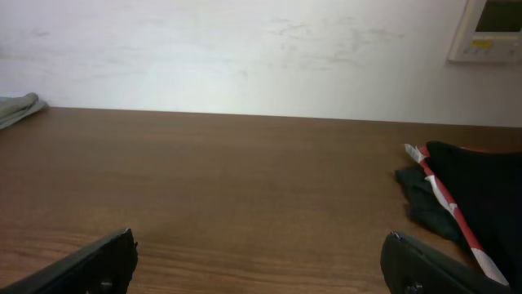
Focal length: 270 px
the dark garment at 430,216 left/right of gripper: right
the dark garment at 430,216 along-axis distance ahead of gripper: 20cm
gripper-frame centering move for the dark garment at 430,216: right: 22cm and down: 15cm
